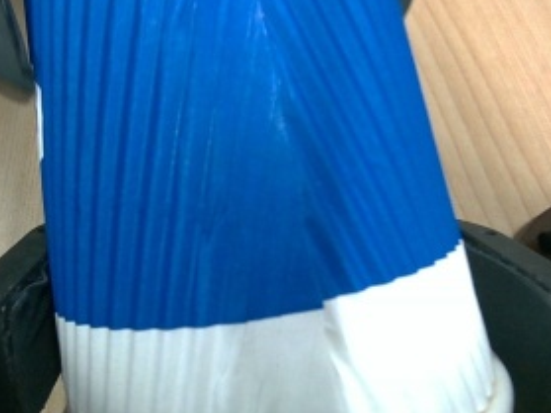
Is pixel column 247, row 251 out past 8 centimeters from the camera? -> No.
Which sits in front relative to the camera, pixel column 36, row 285 or pixel column 14, row 135? Tell me briefly. -> Pixel column 36, row 285, by the look of it.
So how far away from us is pixel column 176, row 321 in this picture (centimeters)? Tell me briefly. -> Roughly 5.1 centimeters.
What's the camera's distance to pixel column 2, row 271 (centimeters)? Tell me briefly. -> 6.5 centimeters from the camera.
